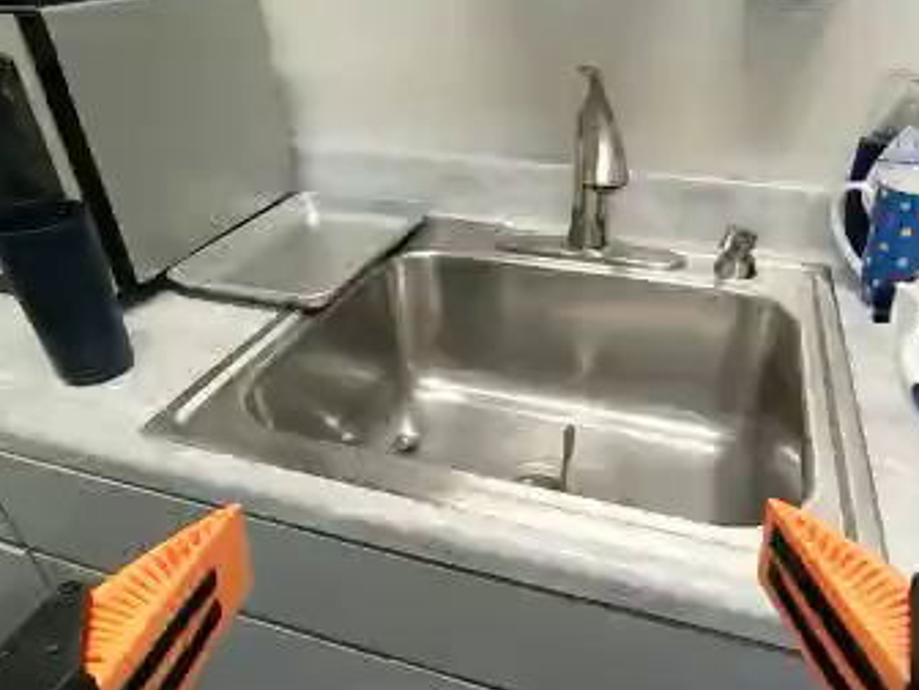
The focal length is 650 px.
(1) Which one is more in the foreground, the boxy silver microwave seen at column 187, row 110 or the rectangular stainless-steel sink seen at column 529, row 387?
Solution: The boxy silver microwave sits closer.
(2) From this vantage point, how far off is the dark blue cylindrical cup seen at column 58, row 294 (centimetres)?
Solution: It's about 58.7 centimetres away.
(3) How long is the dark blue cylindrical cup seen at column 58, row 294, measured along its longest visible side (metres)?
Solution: 0.181 metres or so.
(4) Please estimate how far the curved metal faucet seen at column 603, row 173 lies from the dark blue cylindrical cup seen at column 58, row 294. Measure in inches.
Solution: Best guess: 23.7 inches.
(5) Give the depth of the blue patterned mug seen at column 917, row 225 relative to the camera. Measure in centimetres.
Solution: Close to 68.1 centimetres.
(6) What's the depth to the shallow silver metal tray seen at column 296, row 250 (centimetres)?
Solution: It's about 91.7 centimetres away.
